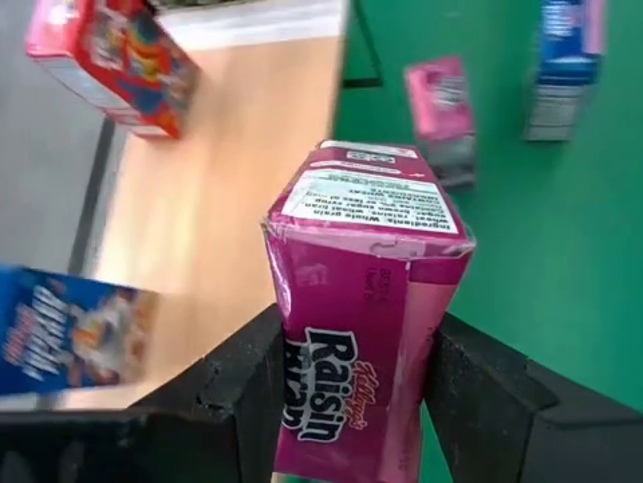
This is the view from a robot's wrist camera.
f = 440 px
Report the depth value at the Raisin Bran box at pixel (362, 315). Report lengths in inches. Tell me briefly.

Depth: 3.3 inches.

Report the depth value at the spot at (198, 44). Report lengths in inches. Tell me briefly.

Depth: 15.6 inches.

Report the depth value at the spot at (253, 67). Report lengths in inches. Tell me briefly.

Depth: 14.6 inches.

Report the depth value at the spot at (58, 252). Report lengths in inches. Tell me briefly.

Depth: 64.2 inches.

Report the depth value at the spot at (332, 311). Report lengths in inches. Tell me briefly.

Depth: 3.3 inches.

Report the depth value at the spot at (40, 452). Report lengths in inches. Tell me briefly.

Depth: 1.4 inches.

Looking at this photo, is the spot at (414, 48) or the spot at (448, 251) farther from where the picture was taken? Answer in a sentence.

The spot at (414, 48) is the farther one.

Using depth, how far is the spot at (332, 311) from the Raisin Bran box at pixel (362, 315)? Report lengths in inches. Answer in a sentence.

My estimate is 0.2 inches.

